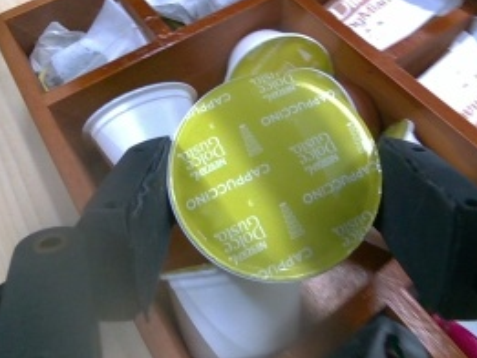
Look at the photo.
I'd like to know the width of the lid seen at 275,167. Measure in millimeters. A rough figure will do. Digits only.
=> 48
